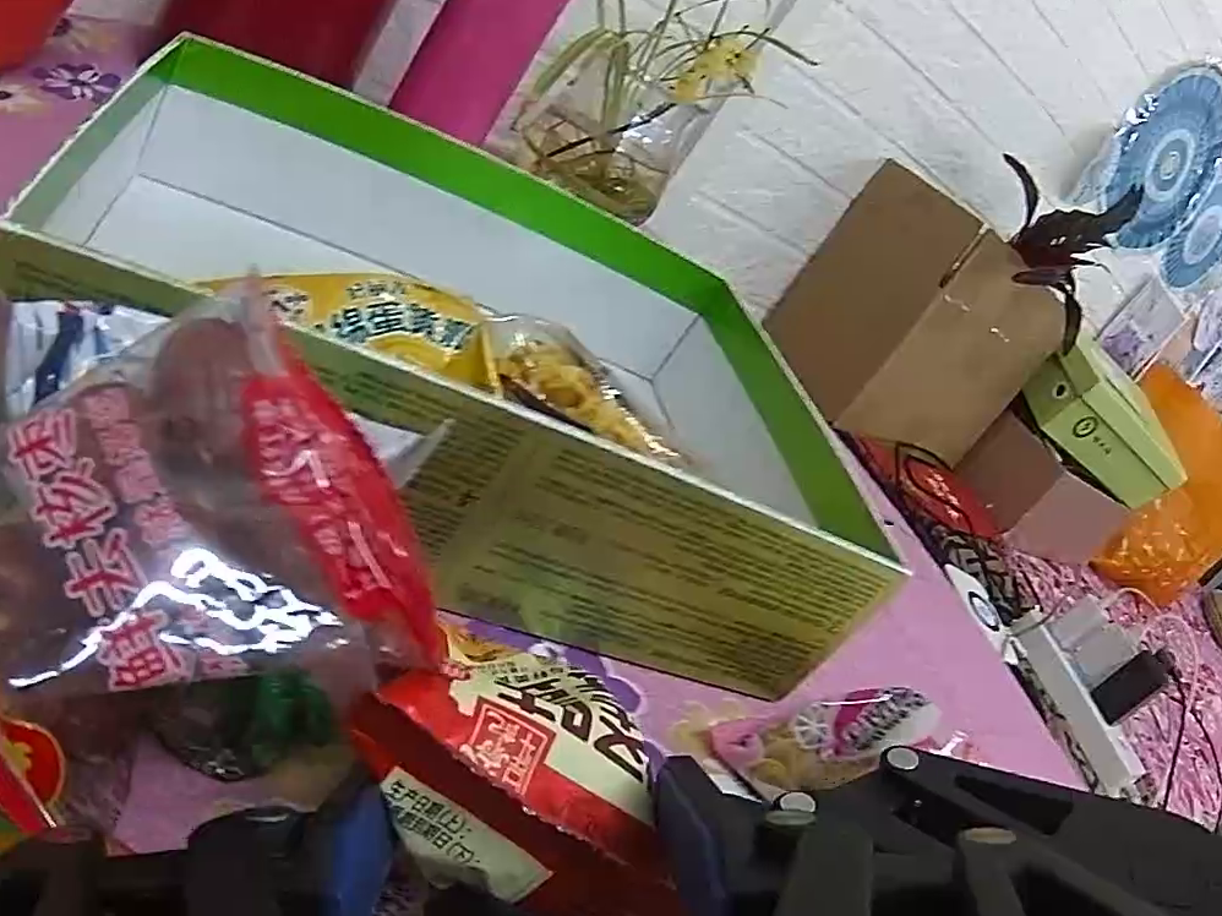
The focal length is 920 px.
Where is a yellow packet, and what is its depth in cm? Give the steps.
Position in the image: (401, 317)
Opposite edges: (276, 275), (490, 349)
Size in the image = sqrt((490 - 276)^2 + (349 - 275)^2) = 226 px
Physical size: about 6.8 cm
Distance = focal length * physical size / size in the image = 920 * 6.8 / 226 = 27.7 cm
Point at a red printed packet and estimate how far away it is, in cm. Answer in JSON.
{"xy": [509, 764], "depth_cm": 13.2}
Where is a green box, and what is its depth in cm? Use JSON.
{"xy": [1089, 405], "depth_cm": 86.7}
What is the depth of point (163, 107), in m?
0.32
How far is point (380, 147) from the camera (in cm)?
35.0
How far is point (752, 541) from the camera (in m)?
0.25
